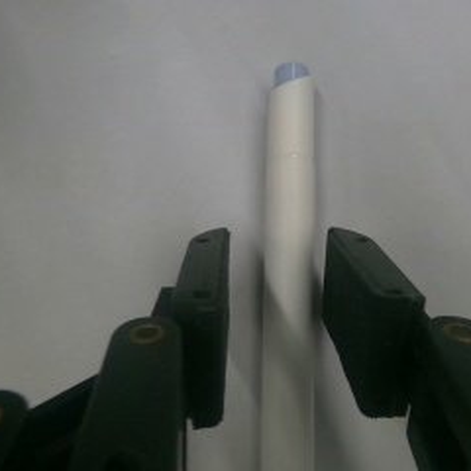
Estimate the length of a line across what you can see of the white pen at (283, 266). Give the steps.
Real span ~ 1.3 cm
Edges: (264, 266), (313, 267)
Apparent span = sqrt((313 - 264)**2 + (267 - 266)**2) = 49 px
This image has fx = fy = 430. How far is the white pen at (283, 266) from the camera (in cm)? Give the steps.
Distance from the camera = focal length * real span / apparent span = 430 * 1.3 / 49 = 11.4 cm
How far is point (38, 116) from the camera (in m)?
0.133
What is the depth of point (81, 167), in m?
0.128
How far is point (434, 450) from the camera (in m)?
0.063
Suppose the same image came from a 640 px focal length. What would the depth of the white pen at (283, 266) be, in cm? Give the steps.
Distance from the camera = focal length * real span / apparent span = 640 * 1.3 / 49 = 17.0 cm
